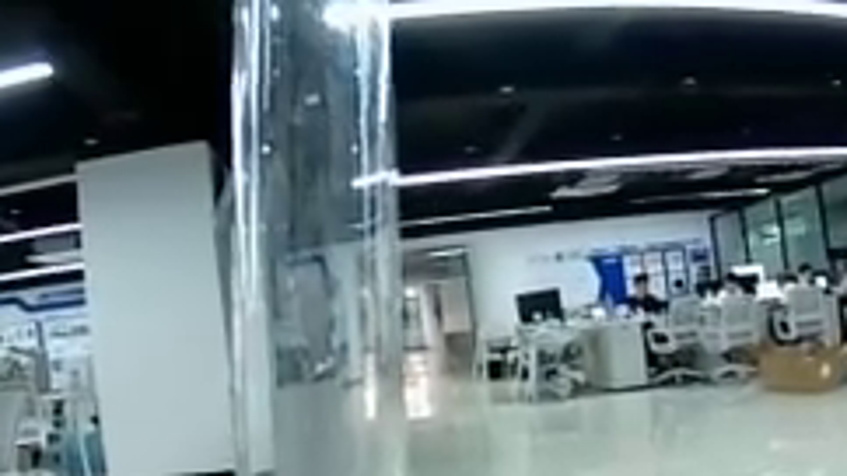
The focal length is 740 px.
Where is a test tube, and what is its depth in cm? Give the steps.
Pixel: (309, 82)
Edges: (239, 473), (404, 468)
Size in the image = sqrt((404 - 239)^2 + (473 - 468)^2) = 165 px
Real size: about 2.2 cm
Depth = focal length * real size / size in the image = 740 * 2.2 / 165 = 9.9 cm
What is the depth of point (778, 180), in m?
5.510
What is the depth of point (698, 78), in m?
4.731
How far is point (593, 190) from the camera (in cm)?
550.3
